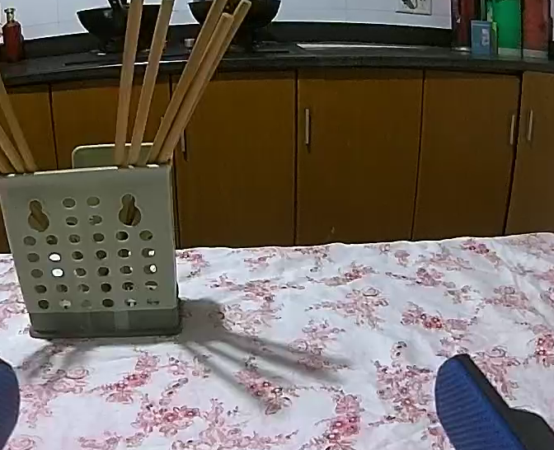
Q: What distance separates the spot at pixel (441,308) from the camera? Roughly is fine.
A: 448 millimeters
Q: Report the depth value at the spot at pixel (190,256). Roughly is fine.
A: 533 millimeters
Q: For this image, determine the depth of the spot at pixel (136,277). Roughly is fine.
A: 379 millimeters
